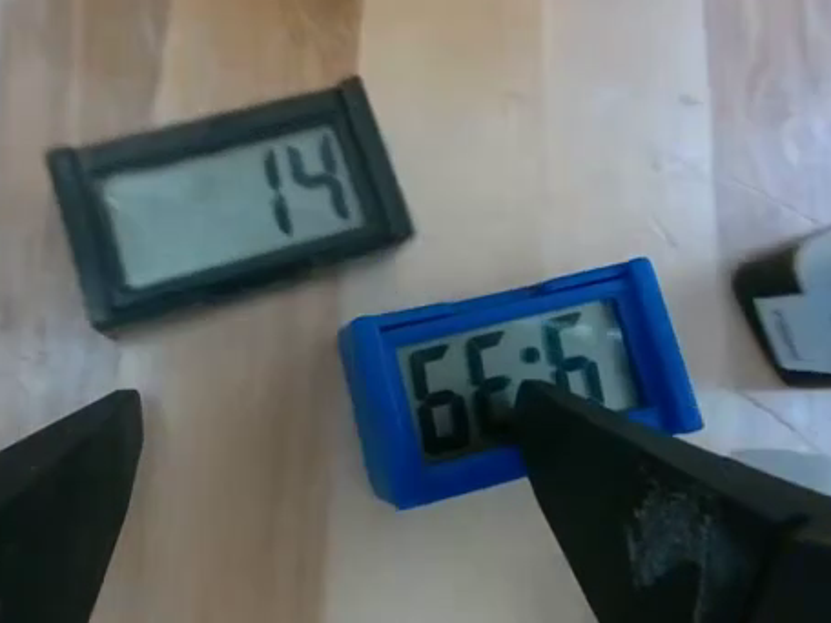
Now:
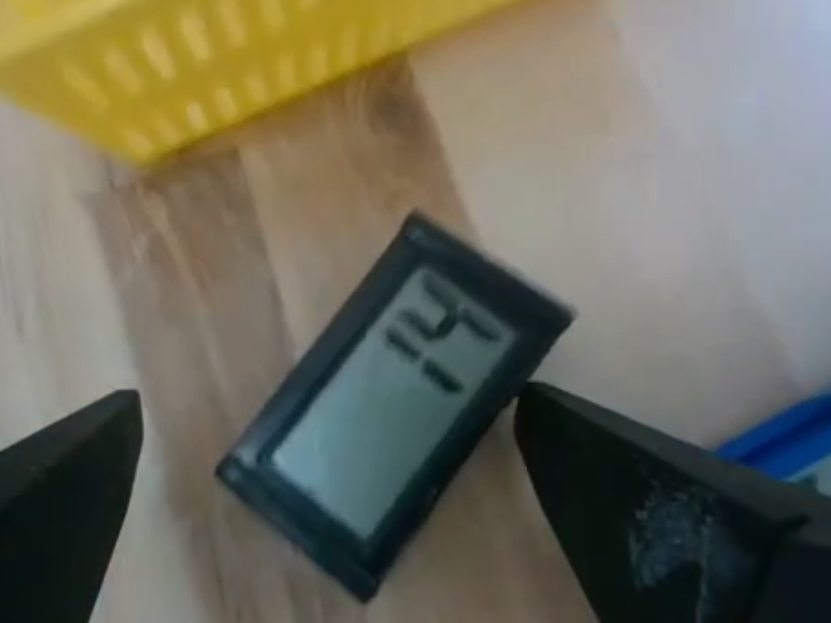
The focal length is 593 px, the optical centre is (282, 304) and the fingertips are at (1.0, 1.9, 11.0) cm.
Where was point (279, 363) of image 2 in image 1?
[138, 122]
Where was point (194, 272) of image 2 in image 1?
[86, 16]
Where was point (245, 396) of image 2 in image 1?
[88, 136]
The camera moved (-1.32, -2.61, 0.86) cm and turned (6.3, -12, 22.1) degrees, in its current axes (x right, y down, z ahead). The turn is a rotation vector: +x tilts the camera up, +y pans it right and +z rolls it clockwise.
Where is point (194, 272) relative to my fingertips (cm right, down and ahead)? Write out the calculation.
Same point in image 1: (86, 16)
Lens distortion: small
Without the rotation = (86, 16) rotated by (-6.3, 12, -22.1) degrees = (147, 168)
Shift in y = 168 − 272 = -104 px
Pixels from centre = 168 − 304 = -136 px
Depth = (focal length × move down − pixels from centre × move ahead) ÷ shift = (593 × (-2.61) − (-136) × 0.86) ÷ (-104) = (-1547.73 − (-116.96)) ÷ (-104) = -1430.77 ÷ (-104) = 13.8 cm
Right of the camera = (x − centre x) × depth ÷ focal length = (194 − 282) × 13.8 ÷ 593 = -2.0 cm
Down from the camera = (y − centre y) × depth ÷ focal length = (272 − 304) × 13.8 ÷ 593 = -0.7 cm
From the fingertips = (right, down, depth) − fingertips = (-2.0, -0.7, 13.8) − (1.0, 1.9, 11.0) = (-3.0, -2.6, 2.8) cm
Between the fingers? no
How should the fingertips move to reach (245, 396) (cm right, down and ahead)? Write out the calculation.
Same point in image 1: (88, 136)
Lens distortion: small
Without the rotation = (88, 136) rotated by (-6.3, 12, -22.1) degrees = (185, 266)
Shift in y = 266 − 396 = -130 px
Pixels from centre = 266 − 304 = -38 px
Depth = (focal length × move down − pixels from centre × move ahead) ÷ shift = (593 × (-2.61) − (-38) × 0.86) ÷ (-130) = (-1547.73 − (-32.68)) ÷ (-130) = -1515.05 ÷ (-130) = 11.7 cm
Right of the camera = (x − centre x) × depth ÷ focal length = (245 − 282) × 11.7 ÷ 593 = -0.7 cm
Down from the camera = (y − centre y) × depth ÷ focal length = (396 − 304) × 11.7 ÷ 593 = 1.8 cm
From the fingertips = (right, down, depth) − fingertips = (-0.7, 1.8, 11.7) − (1.0, 1.9, 11.0) = (-1.7, -0.1, 0.7) cm
Between the fingers? maybe
